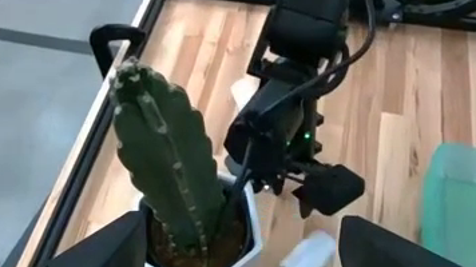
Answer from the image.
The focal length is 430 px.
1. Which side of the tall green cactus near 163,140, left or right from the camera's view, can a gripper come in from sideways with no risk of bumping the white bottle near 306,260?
left
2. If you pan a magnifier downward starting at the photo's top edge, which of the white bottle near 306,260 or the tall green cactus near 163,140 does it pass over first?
the tall green cactus
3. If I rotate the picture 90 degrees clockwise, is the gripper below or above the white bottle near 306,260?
above
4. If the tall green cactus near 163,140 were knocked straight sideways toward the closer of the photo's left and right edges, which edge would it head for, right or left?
left
